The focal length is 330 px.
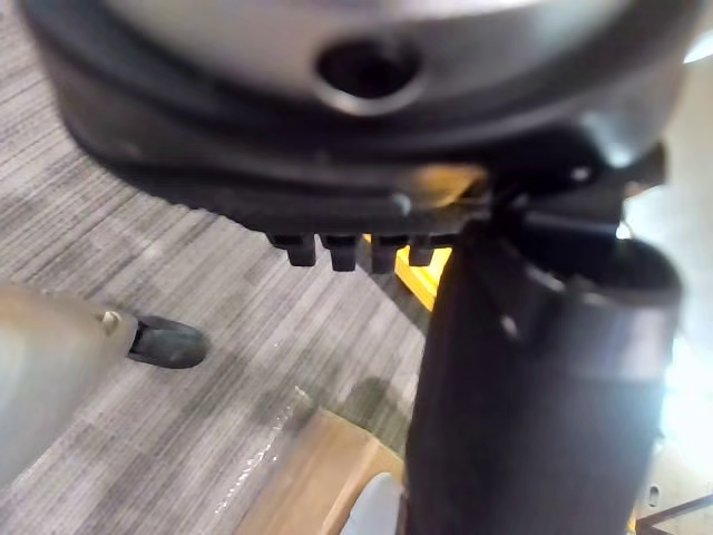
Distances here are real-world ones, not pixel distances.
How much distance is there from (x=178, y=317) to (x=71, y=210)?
23.0cm

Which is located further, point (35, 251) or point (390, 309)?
point (390, 309)

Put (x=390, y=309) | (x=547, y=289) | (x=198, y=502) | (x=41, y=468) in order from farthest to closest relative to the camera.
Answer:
(x=390, y=309) → (x=198, y=502) → (x=41, y=468) → (x=547, y=289)

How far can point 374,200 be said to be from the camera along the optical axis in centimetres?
6.2

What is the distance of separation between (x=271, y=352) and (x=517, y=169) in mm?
688

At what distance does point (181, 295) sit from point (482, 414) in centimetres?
65.1

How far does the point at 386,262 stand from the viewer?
6.07 inches

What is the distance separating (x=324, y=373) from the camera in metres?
0.75

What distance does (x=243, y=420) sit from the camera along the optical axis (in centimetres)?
65.2

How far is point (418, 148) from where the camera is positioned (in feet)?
0.17

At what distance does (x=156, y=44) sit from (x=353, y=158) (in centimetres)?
2.9

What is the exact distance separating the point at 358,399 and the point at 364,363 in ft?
0.28

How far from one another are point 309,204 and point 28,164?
27.06 inches

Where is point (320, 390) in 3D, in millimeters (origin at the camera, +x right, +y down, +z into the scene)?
(-113, 233, 735)

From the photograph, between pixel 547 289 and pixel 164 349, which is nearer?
pixel 547 289

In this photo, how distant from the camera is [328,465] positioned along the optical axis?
0.56 meters

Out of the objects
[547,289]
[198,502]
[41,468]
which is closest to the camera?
[547,289]

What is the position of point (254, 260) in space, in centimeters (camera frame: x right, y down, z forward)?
(-23.3, -5.0, 66.4)

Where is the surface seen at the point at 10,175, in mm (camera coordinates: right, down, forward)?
(-539, -164, 483)

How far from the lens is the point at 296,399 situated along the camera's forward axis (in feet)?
2.31

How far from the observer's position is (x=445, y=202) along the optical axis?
64 mm

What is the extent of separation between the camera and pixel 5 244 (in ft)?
1.57
